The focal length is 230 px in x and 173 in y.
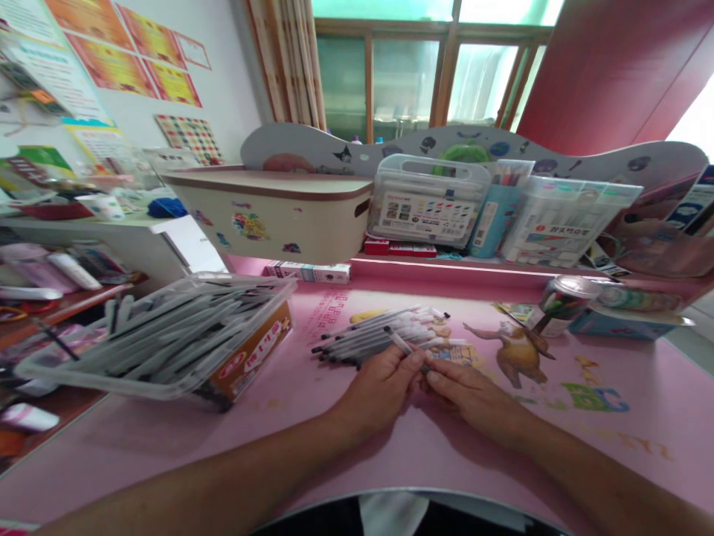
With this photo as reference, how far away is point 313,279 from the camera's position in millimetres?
551

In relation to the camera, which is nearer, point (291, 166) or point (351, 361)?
point (351, 361)

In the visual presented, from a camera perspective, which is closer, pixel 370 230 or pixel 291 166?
pixel 370 230

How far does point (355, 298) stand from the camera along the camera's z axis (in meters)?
0.486

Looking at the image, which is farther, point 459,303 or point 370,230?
point 459,303

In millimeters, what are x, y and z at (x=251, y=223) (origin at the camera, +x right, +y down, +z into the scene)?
(-124, -73, 306)

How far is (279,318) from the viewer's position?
1.143 ft

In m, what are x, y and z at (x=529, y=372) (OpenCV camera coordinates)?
(0.250, 0.202, 0.299)

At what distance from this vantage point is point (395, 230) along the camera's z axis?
36.7cm

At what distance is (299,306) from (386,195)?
12.51 inches

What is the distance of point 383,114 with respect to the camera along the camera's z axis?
208.0cm

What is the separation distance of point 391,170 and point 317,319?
1.141 feet

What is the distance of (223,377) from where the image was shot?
0.265m

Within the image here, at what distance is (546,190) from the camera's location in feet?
0.813

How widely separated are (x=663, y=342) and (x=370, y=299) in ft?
1.780

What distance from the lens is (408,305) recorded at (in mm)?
452

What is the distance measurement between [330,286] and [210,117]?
6.013 ft

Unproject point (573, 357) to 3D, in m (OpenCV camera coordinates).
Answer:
(0.340, 0.188, 0.312)

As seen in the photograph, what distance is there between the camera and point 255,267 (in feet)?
1.751

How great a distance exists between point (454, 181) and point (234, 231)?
30.9cm

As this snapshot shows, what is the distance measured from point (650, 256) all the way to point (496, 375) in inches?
12.54
